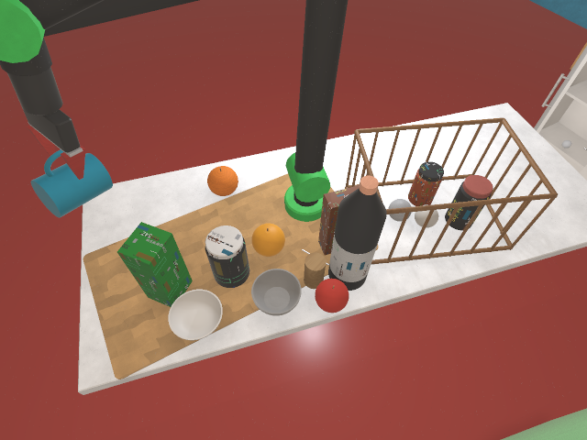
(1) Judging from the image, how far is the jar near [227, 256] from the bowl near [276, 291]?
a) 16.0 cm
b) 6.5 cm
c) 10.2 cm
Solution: a)
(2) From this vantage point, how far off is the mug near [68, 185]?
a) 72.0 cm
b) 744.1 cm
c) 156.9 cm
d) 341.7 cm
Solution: a)
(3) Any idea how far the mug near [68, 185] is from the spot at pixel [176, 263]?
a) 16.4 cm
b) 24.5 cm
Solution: b)
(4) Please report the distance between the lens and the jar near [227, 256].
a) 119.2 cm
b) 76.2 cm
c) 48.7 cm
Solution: b)
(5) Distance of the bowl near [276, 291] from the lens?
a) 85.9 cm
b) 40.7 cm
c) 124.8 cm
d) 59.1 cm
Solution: a)
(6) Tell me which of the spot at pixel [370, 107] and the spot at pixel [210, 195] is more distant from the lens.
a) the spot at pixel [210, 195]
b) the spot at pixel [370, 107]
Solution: b)
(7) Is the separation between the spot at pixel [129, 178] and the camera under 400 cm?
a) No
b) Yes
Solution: b)
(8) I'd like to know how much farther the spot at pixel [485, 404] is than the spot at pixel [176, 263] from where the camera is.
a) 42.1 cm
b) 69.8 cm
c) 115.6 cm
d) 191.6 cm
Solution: b)
